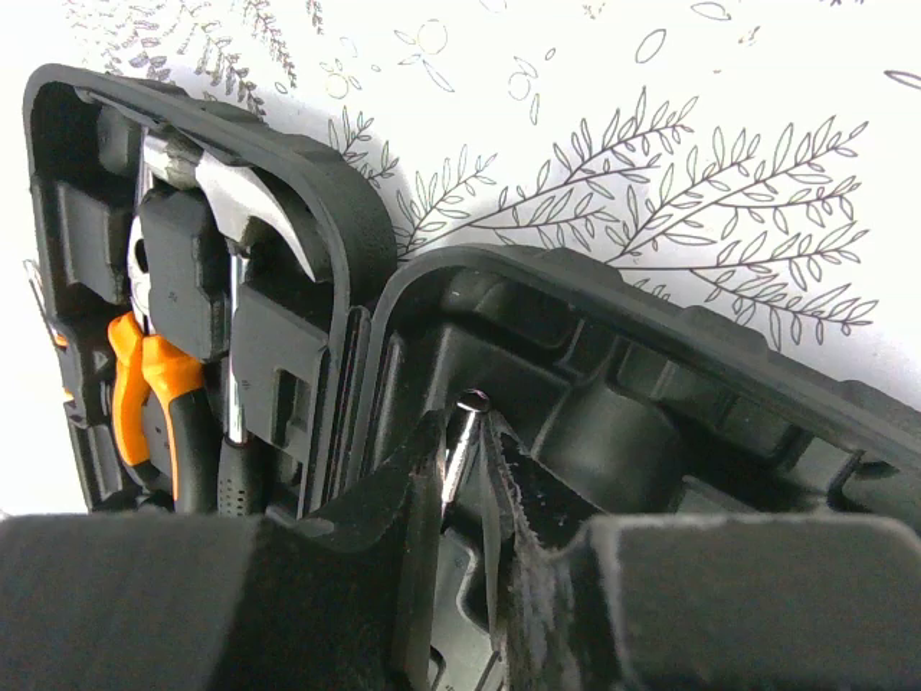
The vertical direction in the picture that takes the thin metal shaft at pixel (238, 262) to the black-and-orange handle at pixel (154, 366) is down.
The correct sideways move for the gripper to avoid the black-and-orange handle at pixel (154, 366) is to the right.
To line up with the thin metal shaft at pixel (238, 262), the gripper should sidestep left.
